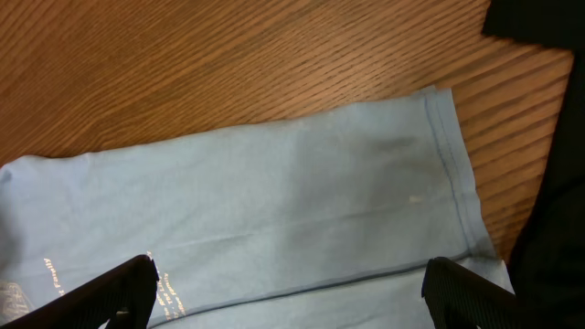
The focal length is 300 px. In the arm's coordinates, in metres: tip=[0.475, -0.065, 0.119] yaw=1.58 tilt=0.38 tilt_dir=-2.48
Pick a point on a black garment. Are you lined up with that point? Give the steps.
Black garment: pixel (543, 22)
Where the gripper would land: (331, 190)
Error right in the image ≈ 0.118 m
Error up in the image ≈ 0.105 m
Image right, in the arm's axes = (cos(yaw), sin(yaw)) = (cos(1.58), sin(1.58)) = (-0.009, 1.000)
Image up, in the arm's axes = (-sin(yaw), cos(yaw)) = (-1.000, -0.009)
Move = error right * image right + error up * image up = 0.118 * (-0.009, 1.000) + 0.105 * (-1.000, -0.009) = (-0.106, 0.117) m
Goal = tip + move = (0.475, -0.065) + (-0.106, 0.117) = (0.369, 0.052) m
Distance to move = sqrt((-0.106)^2 + 0.117^2) = 0.158 m
Lined up (within 0.02 m)? 0.158 >= 0.02, so no
